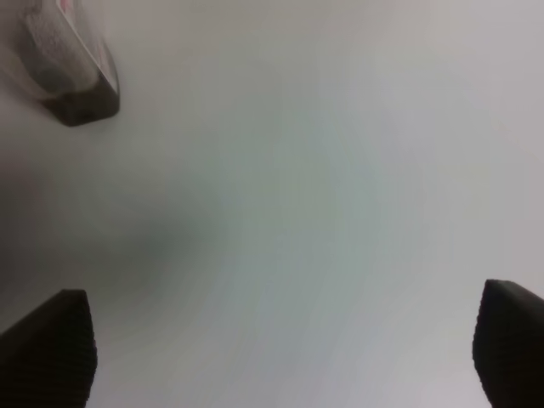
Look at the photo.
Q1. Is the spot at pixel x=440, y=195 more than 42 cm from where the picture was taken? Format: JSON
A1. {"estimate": false}

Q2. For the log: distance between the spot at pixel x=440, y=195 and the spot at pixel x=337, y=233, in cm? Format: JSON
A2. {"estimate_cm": 6.8}

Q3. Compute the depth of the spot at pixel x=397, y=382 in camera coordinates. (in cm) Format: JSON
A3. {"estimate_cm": 28.8}

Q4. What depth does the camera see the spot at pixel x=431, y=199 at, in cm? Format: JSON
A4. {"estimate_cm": 31.3}

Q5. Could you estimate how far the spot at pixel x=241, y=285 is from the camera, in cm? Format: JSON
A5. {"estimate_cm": 29.8}

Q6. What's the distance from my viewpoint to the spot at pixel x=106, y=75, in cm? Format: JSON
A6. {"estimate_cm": 28.7}

